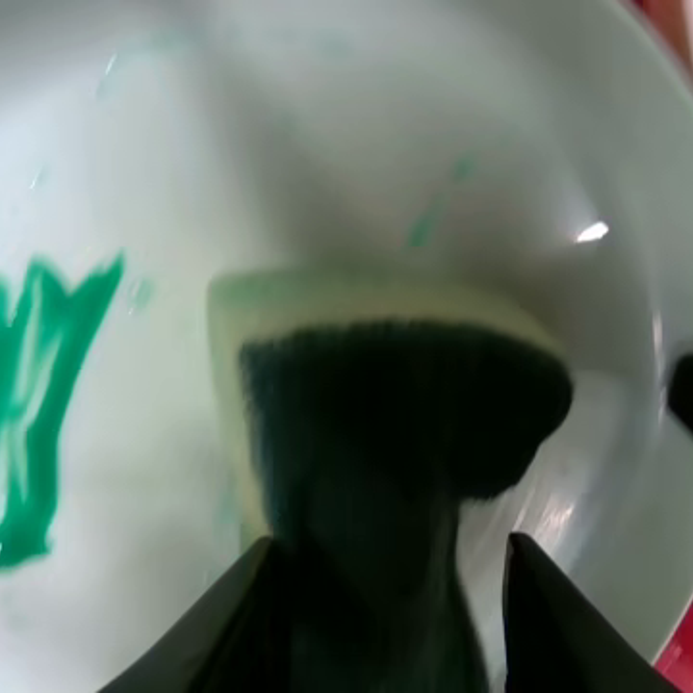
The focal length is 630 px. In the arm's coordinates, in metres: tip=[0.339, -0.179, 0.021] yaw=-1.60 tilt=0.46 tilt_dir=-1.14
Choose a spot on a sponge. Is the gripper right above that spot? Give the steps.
Sponge: at (393, 384)
Going straight down, the gripper lands at: (383, 559)
Gap right in the image: about 0.005 m
Gap up in the image: about 0.025 m
Image right, in the arm's axes = (cos(yaw), sin(yaw)) = (cos(-1.60), sin(-1.60)) = (-0.029, -1.000)
Image up, in the arm's axes = (-sin(yaw), cos(yaw)) = (1.000, -0.029)
Move = gap right * image right + gap up * image up = 0.005 * (-0.029, -1.000) + 0.025 * (1.000, -0.029) = (0.025, -0.006) m
Goal = tip + move = (0.339, -0.179) + (0.025, -0.006) = (0.364, -0.185) m
Length of the move = sqrt(0.025^2 + (-0.006)^2) = 0.026 m
Lined up (within 0.02 m)? 0.026 >= 0.02, so no
